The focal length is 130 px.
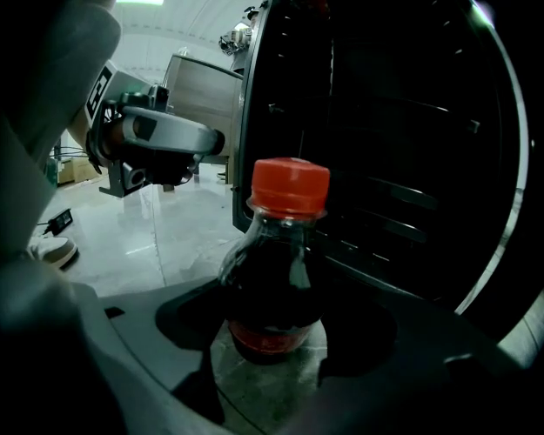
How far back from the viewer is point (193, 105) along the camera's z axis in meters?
0.487

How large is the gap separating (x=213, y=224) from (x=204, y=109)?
25.99 inches

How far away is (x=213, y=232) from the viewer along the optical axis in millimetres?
288

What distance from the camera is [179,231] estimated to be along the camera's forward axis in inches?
10.66

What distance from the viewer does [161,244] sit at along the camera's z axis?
22.0cm

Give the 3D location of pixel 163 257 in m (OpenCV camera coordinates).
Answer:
(-0.193, 0.071, 0.190)

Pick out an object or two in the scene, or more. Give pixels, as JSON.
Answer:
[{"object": "open black fridge", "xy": [387, 150]}, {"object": "soda bottle", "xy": [276, 279]}, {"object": "red cap", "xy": [290, 184]}]

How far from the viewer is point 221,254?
225mm

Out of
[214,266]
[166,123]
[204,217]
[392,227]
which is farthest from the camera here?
[204,217]

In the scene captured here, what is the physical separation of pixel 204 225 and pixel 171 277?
0.556ft

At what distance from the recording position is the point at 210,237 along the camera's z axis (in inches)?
10.62

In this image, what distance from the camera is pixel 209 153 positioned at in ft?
0.340

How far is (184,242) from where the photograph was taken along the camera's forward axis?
0.786 feet

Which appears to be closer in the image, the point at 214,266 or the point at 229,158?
the point at 214,266

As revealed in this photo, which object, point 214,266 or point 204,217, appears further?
point 204,217

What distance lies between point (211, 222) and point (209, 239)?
86 mm

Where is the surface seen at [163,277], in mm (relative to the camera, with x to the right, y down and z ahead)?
(-162, 90, 154)

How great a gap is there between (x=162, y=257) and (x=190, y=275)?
74 mm
